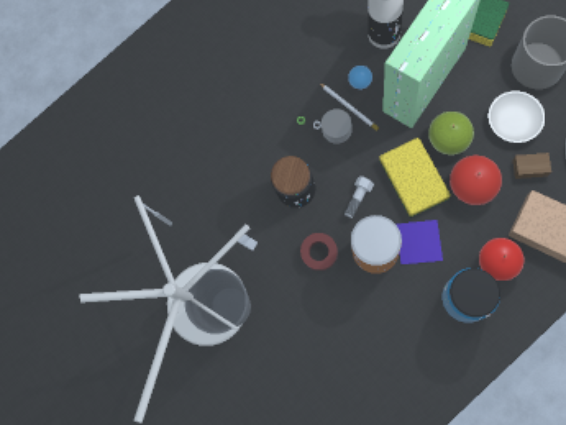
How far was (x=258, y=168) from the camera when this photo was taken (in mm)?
1233

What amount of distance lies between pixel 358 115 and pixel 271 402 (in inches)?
19.17

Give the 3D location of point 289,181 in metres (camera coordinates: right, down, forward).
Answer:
(0.010, -0.048, 1.115)

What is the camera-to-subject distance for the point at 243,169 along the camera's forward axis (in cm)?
123.6

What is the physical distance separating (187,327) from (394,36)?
589mm

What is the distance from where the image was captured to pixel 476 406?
1.863m

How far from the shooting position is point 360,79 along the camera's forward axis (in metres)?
1.205

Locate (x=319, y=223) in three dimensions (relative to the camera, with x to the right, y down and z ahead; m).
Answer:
(0.059, 0.019, 1.202)

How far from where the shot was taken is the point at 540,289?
114.2cm

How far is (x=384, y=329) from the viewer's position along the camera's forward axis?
1.158 metres

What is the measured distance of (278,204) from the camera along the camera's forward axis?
1217 millimetres

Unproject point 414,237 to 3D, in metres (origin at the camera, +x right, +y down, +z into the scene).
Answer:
(0.210, 0.039, 1.178)

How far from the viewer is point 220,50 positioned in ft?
4.215

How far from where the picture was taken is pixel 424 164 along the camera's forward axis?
3.858 feet
